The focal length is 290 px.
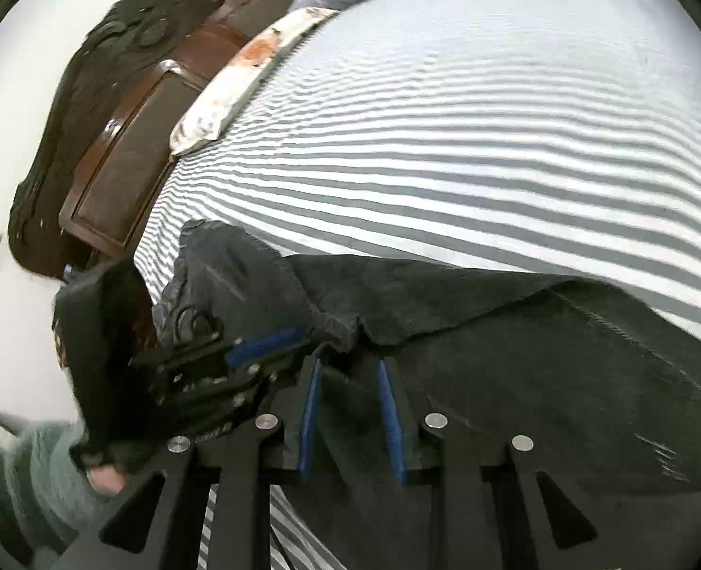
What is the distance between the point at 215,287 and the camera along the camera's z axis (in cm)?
26.3

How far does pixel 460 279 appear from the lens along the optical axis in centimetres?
14.7

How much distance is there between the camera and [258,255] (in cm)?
23.4

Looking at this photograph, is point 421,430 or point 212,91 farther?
point 212,91

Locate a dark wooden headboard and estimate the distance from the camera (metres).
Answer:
(126, 148), 0.736 metres

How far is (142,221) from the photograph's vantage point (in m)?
0.835

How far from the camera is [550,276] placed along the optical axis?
0.117 meters

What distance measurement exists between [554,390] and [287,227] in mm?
243

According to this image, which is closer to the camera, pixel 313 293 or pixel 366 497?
pixel 366 497

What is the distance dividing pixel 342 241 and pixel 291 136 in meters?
0.222

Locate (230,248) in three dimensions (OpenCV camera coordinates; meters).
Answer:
(-0.112, -0.034, 0.257)

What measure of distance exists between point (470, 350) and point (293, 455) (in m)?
0.102

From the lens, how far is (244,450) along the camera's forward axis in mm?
64

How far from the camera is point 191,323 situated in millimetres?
268

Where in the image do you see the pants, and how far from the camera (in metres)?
[537,372], 0.110 metres

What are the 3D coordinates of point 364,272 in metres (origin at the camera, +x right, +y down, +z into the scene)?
(0.009, -0.008, 0.183)

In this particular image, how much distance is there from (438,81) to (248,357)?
0.292 meters

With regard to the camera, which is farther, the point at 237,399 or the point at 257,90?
the point at 257,90

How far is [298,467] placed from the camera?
6.2cm
